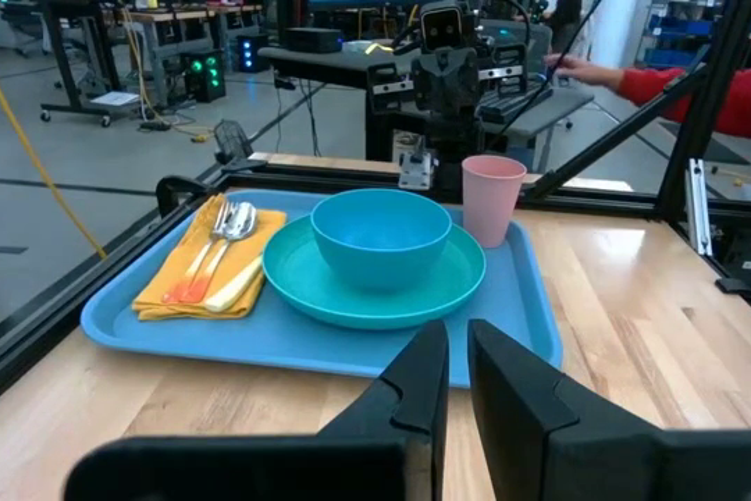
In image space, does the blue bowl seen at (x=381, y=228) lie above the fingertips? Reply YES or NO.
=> YES.
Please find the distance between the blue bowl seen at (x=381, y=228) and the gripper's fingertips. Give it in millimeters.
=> I estimate 426 millimetres.
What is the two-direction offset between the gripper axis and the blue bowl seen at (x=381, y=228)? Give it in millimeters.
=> The gripper should go 46 millimetres to the left and 96 millimetres down.
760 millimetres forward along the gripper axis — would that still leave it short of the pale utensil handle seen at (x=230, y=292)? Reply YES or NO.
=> NO
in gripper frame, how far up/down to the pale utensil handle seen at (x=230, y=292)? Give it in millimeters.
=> You'd move 135 millimetres down.
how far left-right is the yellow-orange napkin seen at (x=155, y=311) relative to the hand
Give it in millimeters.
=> It comes to 260 millimetres to the left.
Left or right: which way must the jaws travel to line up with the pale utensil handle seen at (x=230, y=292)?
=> From what I can see, left.
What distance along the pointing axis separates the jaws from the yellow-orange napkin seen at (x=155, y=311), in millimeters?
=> I'd say 292 millimetres.
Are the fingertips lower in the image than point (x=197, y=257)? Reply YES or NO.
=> YES.
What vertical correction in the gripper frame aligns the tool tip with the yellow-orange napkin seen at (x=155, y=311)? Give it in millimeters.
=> Move 143 millimetres down.
